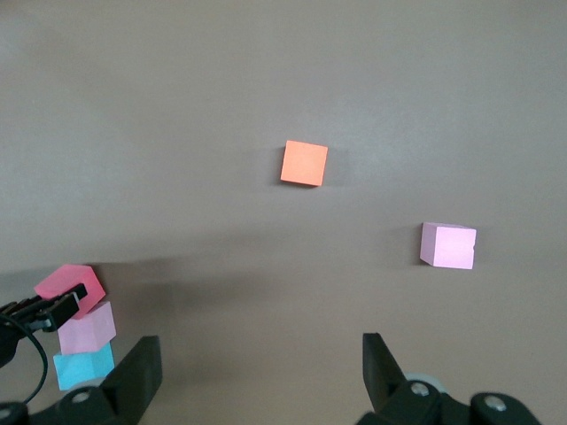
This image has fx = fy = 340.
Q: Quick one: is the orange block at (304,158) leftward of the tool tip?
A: no
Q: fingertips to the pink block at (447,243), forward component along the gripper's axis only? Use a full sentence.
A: In the pointing direction, the distance still to close between the jaws and the pink block at (447,243) is 347 millimetres.
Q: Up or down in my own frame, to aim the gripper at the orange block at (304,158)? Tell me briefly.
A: Move the gripper up.
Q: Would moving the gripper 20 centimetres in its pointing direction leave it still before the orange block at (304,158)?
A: yes
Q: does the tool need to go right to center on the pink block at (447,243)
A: yes
